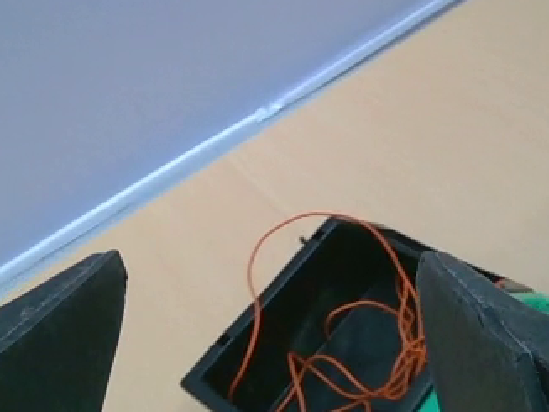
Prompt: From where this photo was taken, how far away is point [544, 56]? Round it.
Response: The depth is 23 inches.

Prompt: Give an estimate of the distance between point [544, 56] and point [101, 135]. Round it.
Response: roughly 16 inches

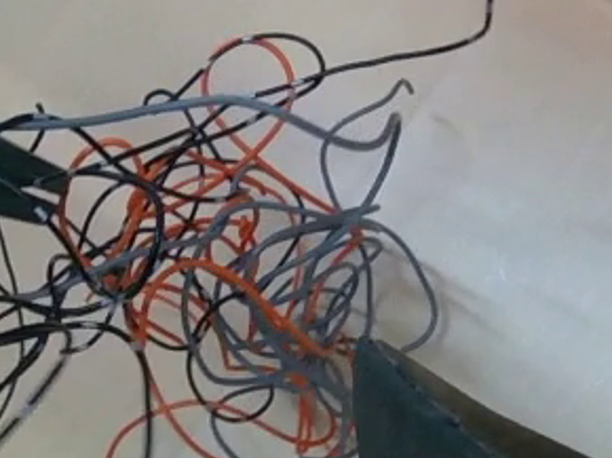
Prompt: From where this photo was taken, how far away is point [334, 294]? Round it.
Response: The depth is 11 inches.

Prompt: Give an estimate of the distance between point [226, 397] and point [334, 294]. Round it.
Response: roughly 2 inches

